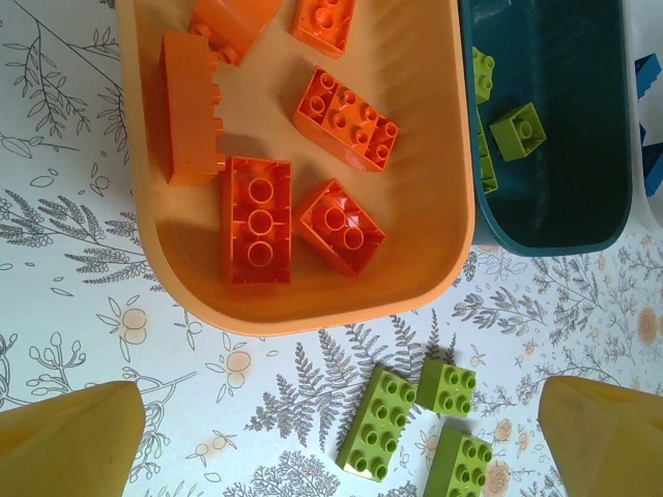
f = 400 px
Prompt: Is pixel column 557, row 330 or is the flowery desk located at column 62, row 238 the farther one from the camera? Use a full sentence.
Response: For pixel column 557, row 330 versus the flowery desk located at column 62, row 238, the deeper object is pixel column 557, row 330.

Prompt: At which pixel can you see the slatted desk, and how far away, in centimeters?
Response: I don't see any slatted desk in this image.

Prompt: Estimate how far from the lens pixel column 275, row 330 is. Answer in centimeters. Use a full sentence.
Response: The camera is separated from pixel column 275, row 330 by 16.1 cm.

